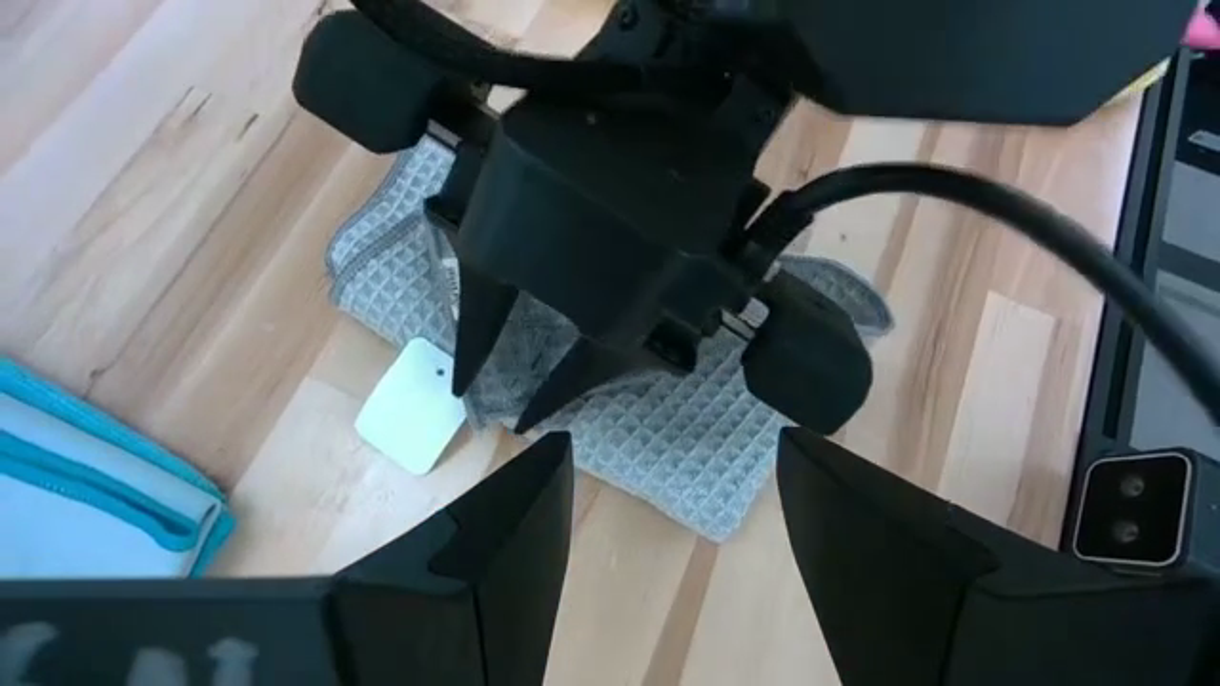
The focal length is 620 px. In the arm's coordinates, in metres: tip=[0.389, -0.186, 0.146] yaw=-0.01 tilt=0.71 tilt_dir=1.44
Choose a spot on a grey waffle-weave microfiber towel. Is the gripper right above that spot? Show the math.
Grey waffle-weave microfiber towel: pixel (675, 435)
Spot straight below the gripper: (604, 525)
Offset right in the image ≈ 0.027 m
Offset up in the image ≈ 0.033 m
Image right, in the arm's axes = (cos(yaw), sin(yaw)) = (cos(-0.01), sin(-0.01)) = (1.000, -0.010)
Image up, in the arm's axes = (-sin(yaw), cos(yaw)) = (0.010, 1.000)
Move = offset right · image right + offset up · image up = 0.027 · (1.000, -0.010) + 0.033 · (0.010, 1.000) = (0.027, 0.033) m
Target = tip + move = (0.389, -0.186) + (0.027, 0.033) = (0.416, -0.153) m
Distance to move = √(0.027² + 0.033²) = 0.043 m
Lined up (within 0.02 m)? 0.043 ≥ 0.02, so no
